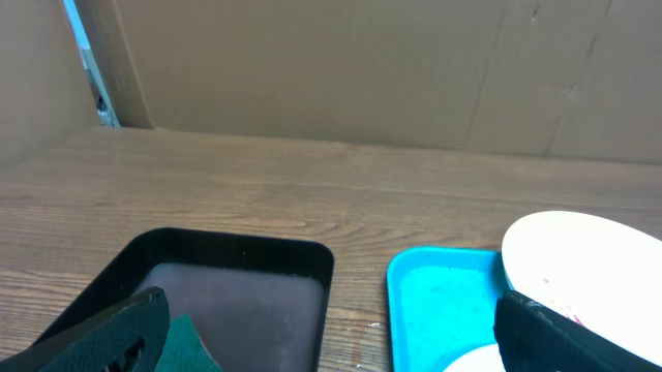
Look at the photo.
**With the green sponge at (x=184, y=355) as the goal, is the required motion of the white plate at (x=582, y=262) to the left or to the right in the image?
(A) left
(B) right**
A

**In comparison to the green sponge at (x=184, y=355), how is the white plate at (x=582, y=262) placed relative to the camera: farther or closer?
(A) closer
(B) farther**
B

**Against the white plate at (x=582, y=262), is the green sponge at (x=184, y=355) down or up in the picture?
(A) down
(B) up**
A

